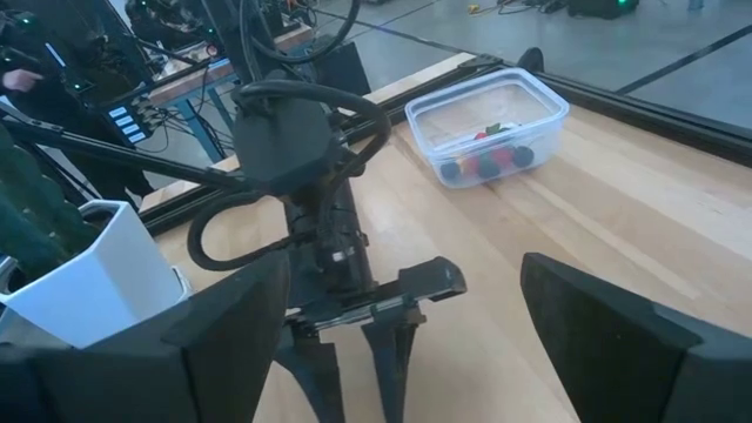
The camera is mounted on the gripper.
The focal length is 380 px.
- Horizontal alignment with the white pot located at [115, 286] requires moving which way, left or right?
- left
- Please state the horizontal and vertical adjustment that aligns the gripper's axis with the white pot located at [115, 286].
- left by 26.2 cm, then down by 14.1 cm
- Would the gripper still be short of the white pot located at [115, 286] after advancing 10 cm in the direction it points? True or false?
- true
